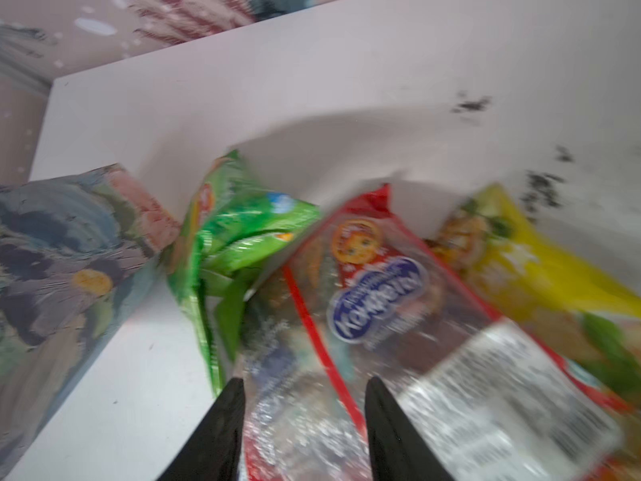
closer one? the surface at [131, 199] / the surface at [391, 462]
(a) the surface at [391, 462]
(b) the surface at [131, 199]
a
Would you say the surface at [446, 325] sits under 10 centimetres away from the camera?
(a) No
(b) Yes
a
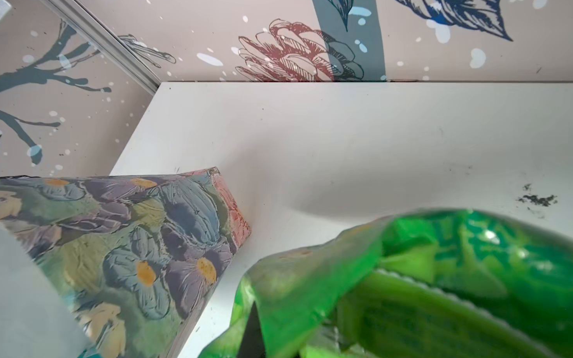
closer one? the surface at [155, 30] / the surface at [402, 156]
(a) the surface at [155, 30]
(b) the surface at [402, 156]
b
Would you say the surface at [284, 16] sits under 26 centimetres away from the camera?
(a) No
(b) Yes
a
